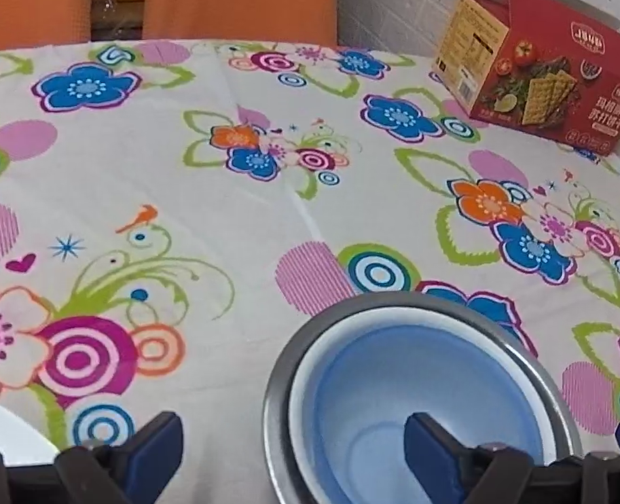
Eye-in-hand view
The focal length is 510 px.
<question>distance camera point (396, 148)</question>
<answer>41.5 cm</answer>
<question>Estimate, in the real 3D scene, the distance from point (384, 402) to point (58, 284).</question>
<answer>17.4 cm</answer>
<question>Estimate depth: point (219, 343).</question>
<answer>24.1 cm</answer>
